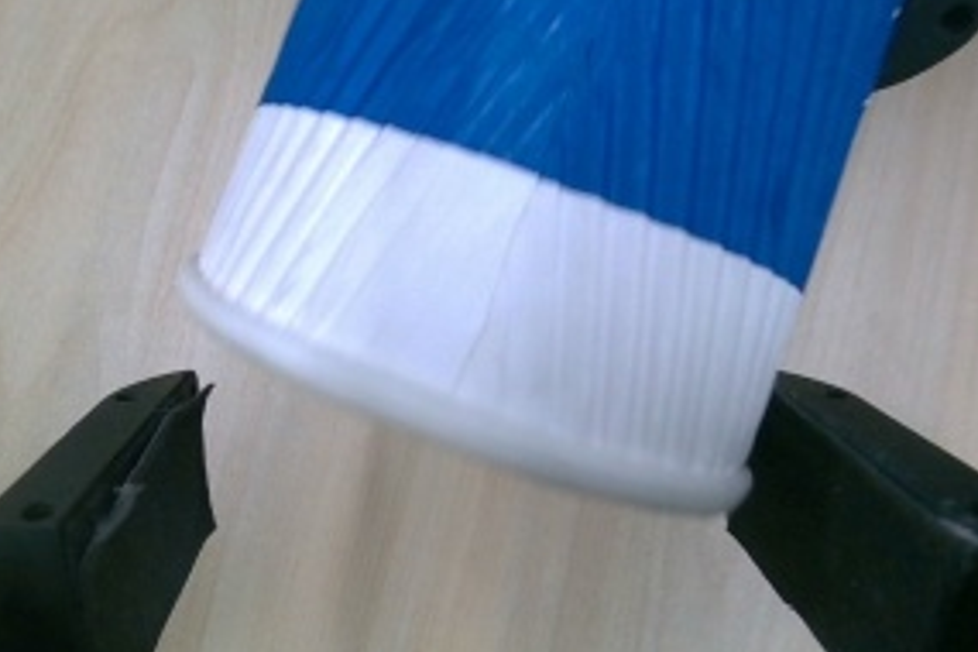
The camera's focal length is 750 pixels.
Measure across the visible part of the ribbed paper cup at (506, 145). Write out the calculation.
Real size ≈ 5.7 cm
Endpoints: (276, 72), (815, 245)
Size in pixels = √((815 - 276)² + (245 - 72)²) = 566 px
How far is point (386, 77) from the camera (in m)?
0.068
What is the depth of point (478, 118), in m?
0.064
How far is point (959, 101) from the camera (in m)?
0.203
